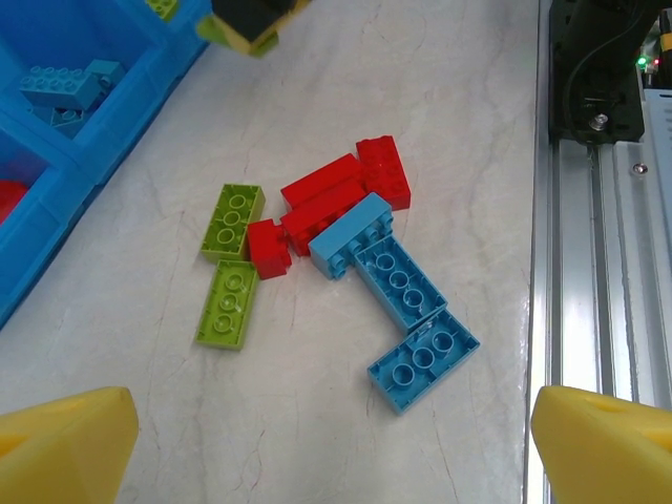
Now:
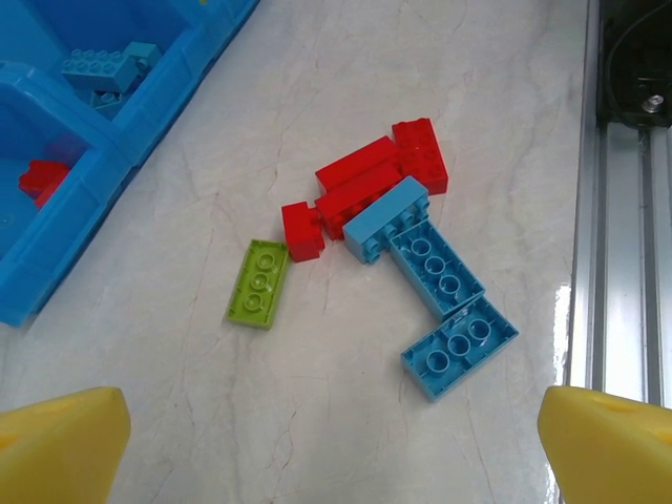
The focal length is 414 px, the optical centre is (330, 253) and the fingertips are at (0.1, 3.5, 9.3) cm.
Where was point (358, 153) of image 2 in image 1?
[323, 170]
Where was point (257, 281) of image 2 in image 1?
[227, 302]
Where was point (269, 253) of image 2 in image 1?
[237, 273]
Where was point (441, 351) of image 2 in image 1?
[406, 364]
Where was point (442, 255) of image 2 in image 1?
[406, 269]
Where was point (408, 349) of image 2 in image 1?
[375, 363]
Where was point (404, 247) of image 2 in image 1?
[369, 262]
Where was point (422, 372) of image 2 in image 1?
[388, 386]
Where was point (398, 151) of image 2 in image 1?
[362, 168]
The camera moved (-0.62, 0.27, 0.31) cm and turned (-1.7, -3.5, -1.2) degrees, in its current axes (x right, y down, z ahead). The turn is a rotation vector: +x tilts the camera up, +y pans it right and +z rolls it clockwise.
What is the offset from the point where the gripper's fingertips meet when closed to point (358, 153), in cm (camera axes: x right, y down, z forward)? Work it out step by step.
Same point in image 1: (323, 170)
Lens distortion: small
Without the rotation = (323, 170) rotated by (1.7, 3.5, 1.2) degrees = (350, 157)
Shift in x = 350 − 358 = -8 px, too small to triangulate
Estimated depth ≈ 31.2 cm
Right of the camera = (x − centre x) × depth ÷ focal length = (358 − 330) × 31.2 ÷ 414 = 2.1 cm
Down from the camera = (y − centre y) × depth ÷ focal length = (153 − 253) × 31.2 ÷ 414 = -7.5 cm
From the fingertips = (right, down, depth) − fingertips = (2.1, -7.5, 31.2) − (0.1, 3.5, 9.3) = (2.0, -11.0, 21.9) cm
Would closing now pinch that exact spot? no
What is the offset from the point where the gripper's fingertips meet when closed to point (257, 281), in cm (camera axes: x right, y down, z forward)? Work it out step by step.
Same point in image 1: (227, 302)
Lens distortion: small
Without the rotation = (227, 302) rotated by (1.7, 3.5, 1.2) degrees = (253, 287)
Shift in y = 287 − 281 = 6 px, too small to triangulate
Estimated depth ≈ 29.7 cm
Right of the camera = (x − centre x) × depth ÷ focal length = (257 − 330) × 29.7 ÷ 414 = -5.2 cm
Down from the camera = (y − centre y) × depth ÷ focal length = (281 − 253) × 29.7 ÷ 414 = 2.0 cm
From the fingertips = (right, down, depth) − fingertips = (-5.2, 2.0, 29.7) − (0.1, 3.5, 9.3) = (-5.3, -1.5, 20.4) cm
Would closing now pinch that exact spot? no
